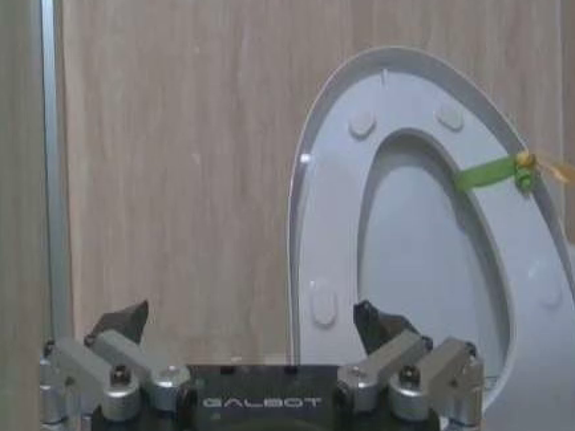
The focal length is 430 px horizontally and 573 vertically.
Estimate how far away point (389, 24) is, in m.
0.93
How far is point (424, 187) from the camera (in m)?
0.64
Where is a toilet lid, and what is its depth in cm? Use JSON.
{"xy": [383, 228], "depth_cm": 63.3}
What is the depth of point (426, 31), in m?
0.93
